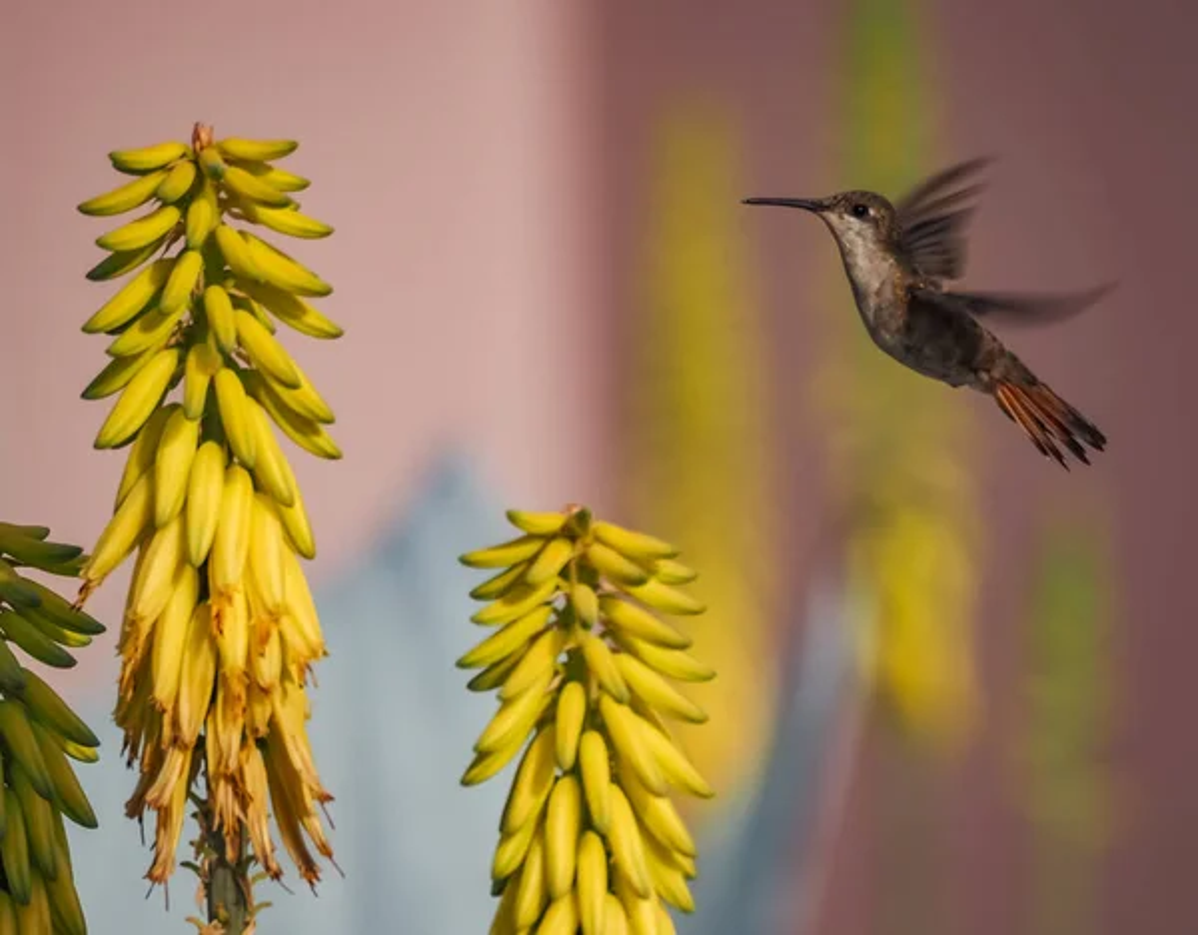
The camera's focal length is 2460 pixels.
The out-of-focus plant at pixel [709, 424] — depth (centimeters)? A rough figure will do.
87 centimeters.
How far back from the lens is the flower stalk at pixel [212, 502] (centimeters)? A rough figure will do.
57 centimeters.
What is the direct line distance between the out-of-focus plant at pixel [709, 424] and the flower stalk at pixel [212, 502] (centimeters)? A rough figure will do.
33 centimeters.
